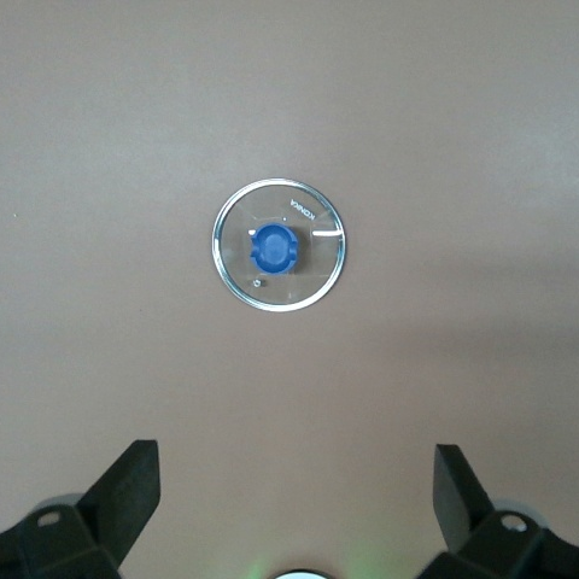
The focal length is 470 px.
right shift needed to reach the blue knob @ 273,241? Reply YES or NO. NO
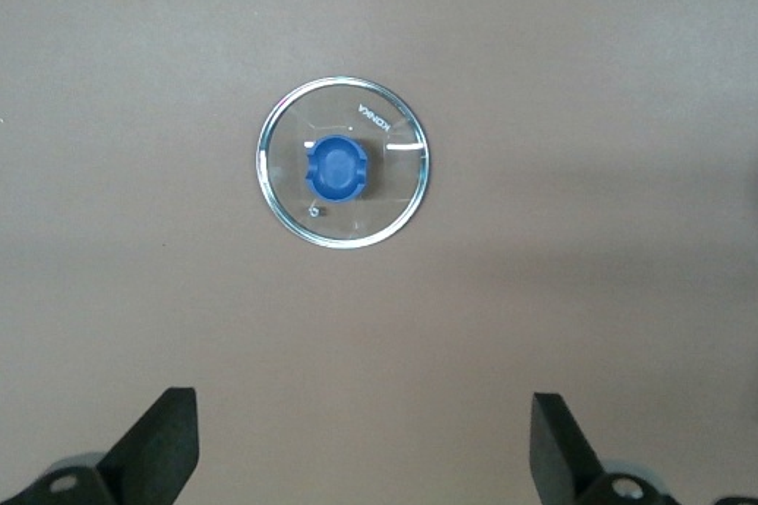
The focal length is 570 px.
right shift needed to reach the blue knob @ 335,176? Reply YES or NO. NO
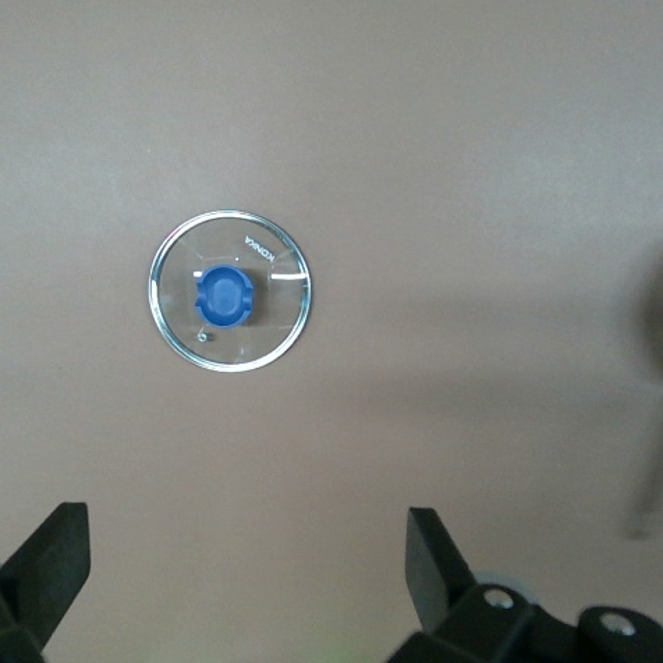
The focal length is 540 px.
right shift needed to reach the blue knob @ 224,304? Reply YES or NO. NO
